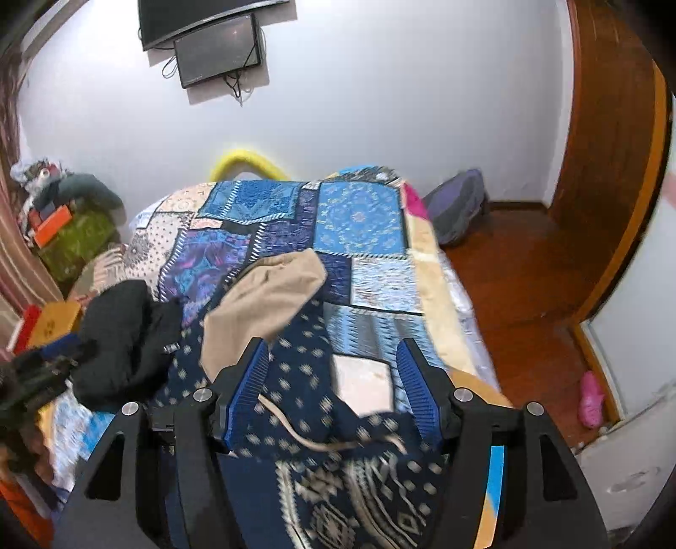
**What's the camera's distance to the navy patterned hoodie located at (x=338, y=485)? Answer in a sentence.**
Relative to the camera, the navy patterned hoodie located at (x=338, y=485) sits at a depth of 17.3 centimetres.

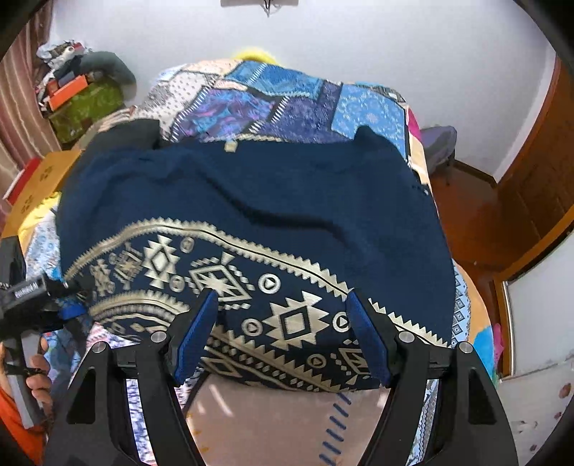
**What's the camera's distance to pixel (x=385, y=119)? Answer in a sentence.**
Relative to the camera, pixel (x=385, y=119) sits at a depth of 46.0 centimetres.

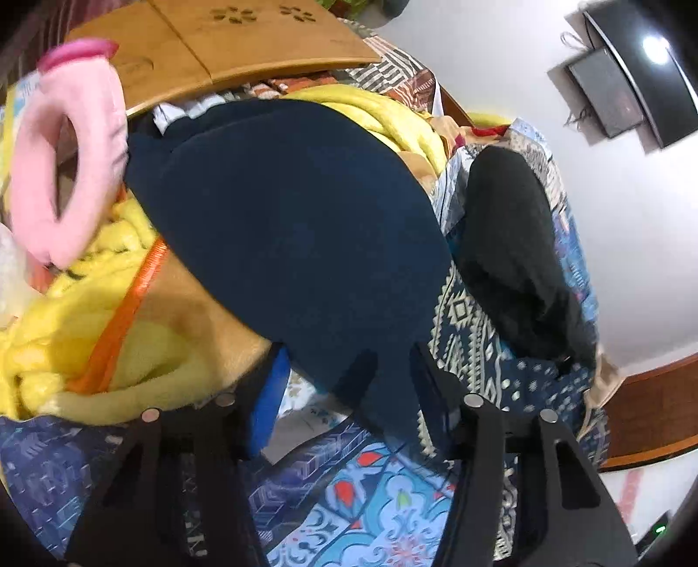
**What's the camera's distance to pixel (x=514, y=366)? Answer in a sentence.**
Relative to the camera, pixel (x=514, y=366) sits at a depth of 25.2 centimetres.

